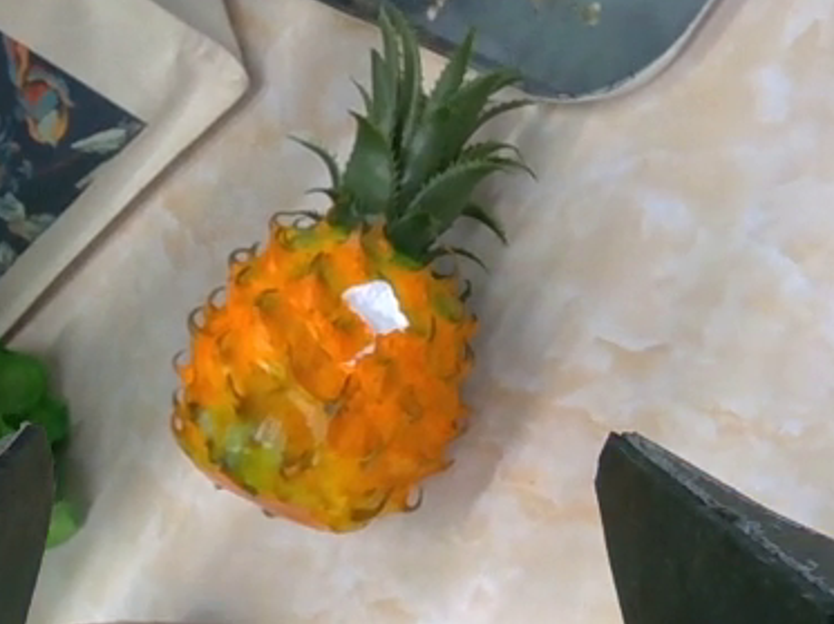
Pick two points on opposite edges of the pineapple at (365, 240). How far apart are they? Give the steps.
Physical size ≈ 17.3 cm
Endpoints: (284, 516), (419, 59)
Size in the image = √((419 − 284)² + (516 − 59)²) = 477 px
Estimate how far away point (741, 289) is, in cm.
32.8
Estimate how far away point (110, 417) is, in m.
0.487
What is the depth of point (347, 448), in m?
0.303
